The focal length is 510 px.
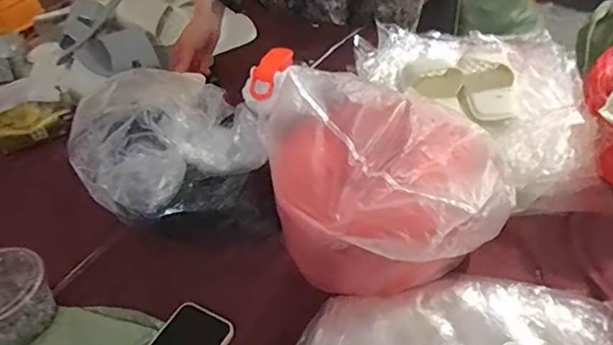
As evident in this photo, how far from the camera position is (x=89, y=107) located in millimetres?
670

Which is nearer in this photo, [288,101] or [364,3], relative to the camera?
[288,101]

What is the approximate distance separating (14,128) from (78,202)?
207 millimetres

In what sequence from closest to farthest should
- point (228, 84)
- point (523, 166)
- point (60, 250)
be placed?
point (523, 166)
point (60, 250)
point (228, 84)

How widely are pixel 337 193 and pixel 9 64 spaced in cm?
89.8

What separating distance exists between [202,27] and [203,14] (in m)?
0.026

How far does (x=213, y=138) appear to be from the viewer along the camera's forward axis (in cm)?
68.7

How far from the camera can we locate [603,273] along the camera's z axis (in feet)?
2.115

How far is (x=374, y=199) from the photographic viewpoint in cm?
57.8

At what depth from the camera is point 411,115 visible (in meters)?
0.669

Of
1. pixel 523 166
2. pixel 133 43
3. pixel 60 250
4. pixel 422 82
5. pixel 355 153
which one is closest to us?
pixel 355 153

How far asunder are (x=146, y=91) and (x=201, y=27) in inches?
11.91

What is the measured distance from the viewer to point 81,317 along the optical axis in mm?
642

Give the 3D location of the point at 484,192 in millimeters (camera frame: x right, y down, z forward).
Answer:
(193, 21, 545)

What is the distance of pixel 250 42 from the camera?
3.804 ft

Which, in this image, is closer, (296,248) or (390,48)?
(296,248)

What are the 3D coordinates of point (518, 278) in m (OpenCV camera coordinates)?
(0.277, 0.137, 0.651)

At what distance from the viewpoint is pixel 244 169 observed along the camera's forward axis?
69.5 cm

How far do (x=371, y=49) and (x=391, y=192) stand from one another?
496 millimetres

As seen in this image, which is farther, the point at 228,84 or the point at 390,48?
the point at 228,84

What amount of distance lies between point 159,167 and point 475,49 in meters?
0.643

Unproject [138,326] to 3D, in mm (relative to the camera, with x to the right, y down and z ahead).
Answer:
(-204, 187, 624)

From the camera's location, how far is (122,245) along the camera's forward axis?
2.319 ft
